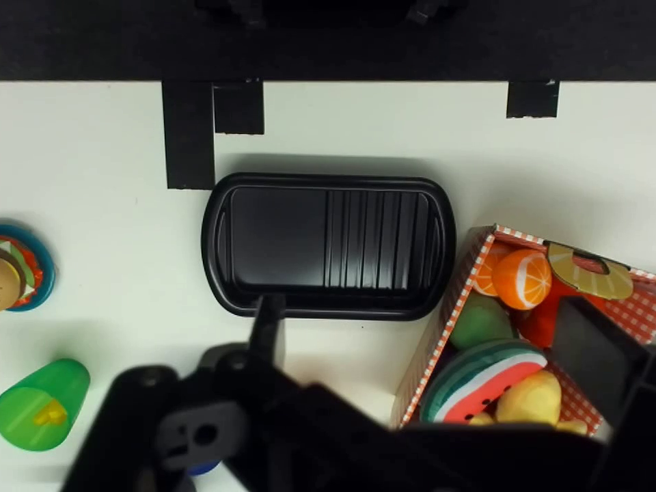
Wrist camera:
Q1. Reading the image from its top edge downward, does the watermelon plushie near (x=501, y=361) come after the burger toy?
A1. Yes

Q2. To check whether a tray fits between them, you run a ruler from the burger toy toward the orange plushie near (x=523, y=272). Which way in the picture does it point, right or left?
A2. Right

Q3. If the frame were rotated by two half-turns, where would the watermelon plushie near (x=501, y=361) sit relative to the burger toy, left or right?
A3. Right

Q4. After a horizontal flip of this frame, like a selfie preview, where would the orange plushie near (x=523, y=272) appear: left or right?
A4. Left

